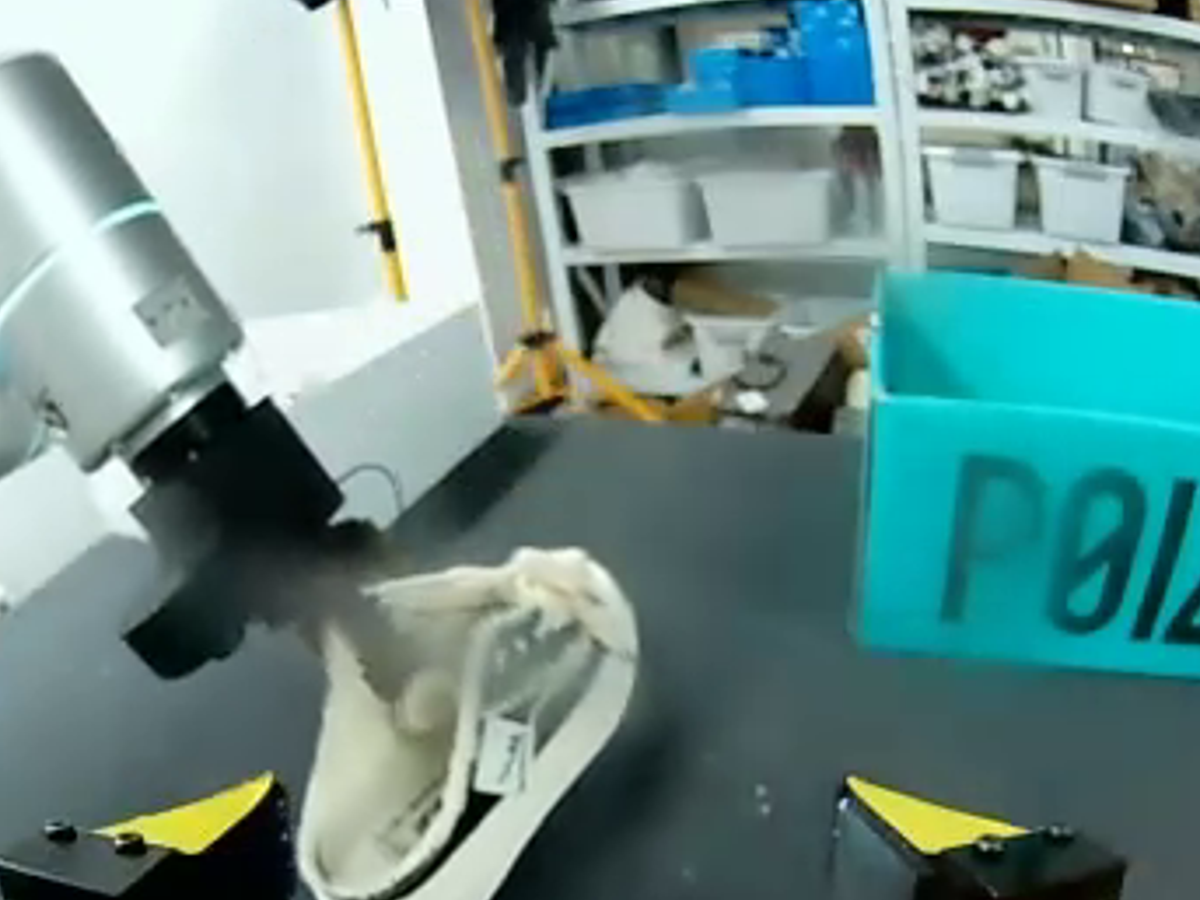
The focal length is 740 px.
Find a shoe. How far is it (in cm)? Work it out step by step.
Pixel: (530, 730)
Opposite edges: (324, 641), (552, 810)
Apparent size = sqrt((552 - 324)^2 + (810 - 641)^2) = 284 px
Physical size ≈ 12.8 cm
Distance from the camera = focal length * physical size / apparent size = 740 * 12.8 / 284 = 33.4 cm
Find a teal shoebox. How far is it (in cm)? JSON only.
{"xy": [1117, 478], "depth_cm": 28.9}
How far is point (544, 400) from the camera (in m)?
2.48
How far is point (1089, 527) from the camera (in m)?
0.31
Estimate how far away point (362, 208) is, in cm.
211.6
